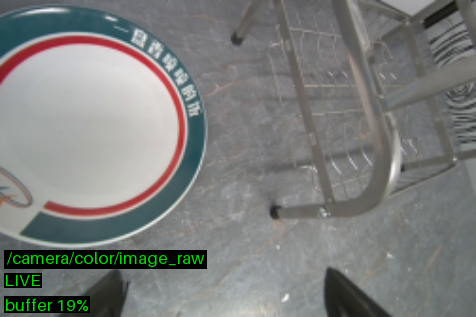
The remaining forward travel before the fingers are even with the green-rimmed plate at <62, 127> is 122 mm.
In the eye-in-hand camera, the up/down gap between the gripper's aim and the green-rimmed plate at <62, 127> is 23 mm up.
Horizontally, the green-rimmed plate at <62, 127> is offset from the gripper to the left.
